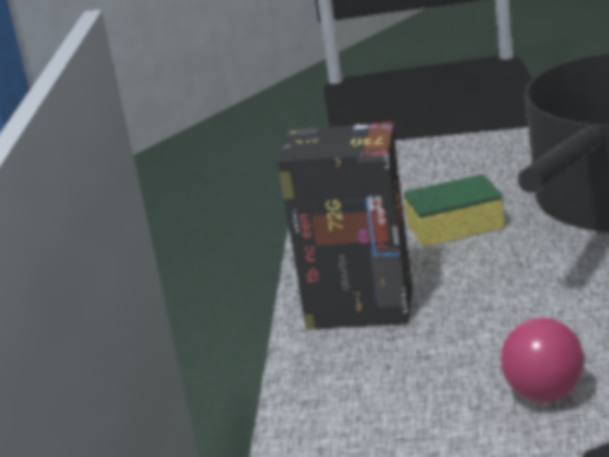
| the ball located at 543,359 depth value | 1.02 m |
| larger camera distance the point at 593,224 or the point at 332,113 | the point at 332,113 |
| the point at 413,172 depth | 1.48 m |
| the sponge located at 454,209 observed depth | 1.30 m |
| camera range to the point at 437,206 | 1.31 m |
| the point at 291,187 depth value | 1.14 m |
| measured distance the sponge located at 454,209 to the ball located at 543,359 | 0.31 m |
